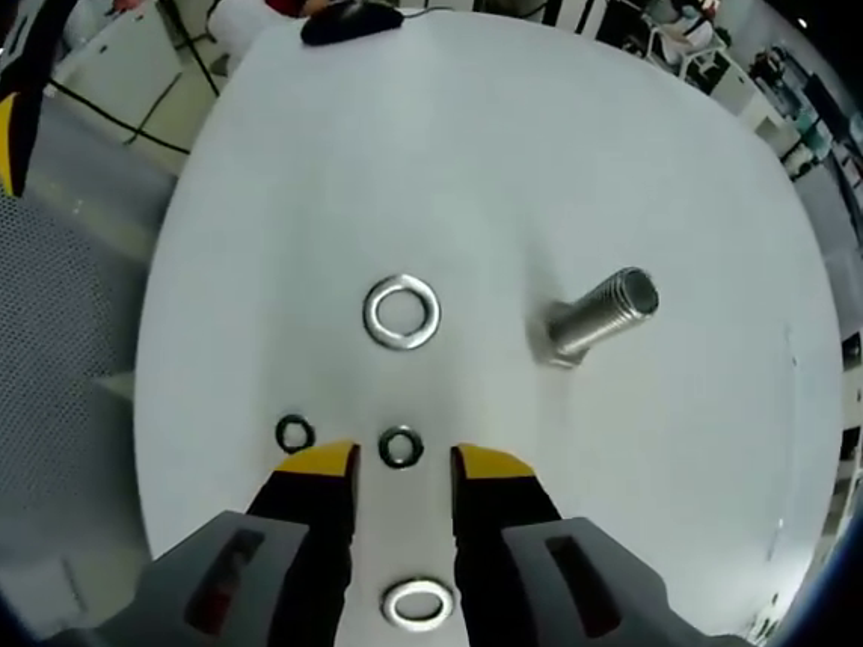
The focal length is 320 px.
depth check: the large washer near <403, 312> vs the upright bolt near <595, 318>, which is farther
the large washer
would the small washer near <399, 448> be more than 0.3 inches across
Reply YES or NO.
YES
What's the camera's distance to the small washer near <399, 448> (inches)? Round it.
about 5 inches
